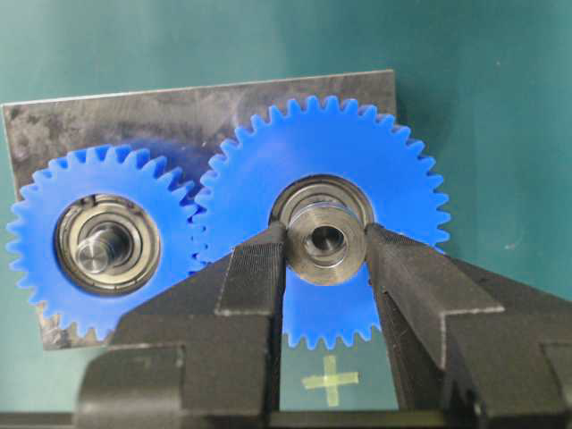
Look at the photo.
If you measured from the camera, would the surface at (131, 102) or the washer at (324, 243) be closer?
the washer at (324, 243)
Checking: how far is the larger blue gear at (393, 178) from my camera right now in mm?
181 mm
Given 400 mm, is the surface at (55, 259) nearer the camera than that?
yes
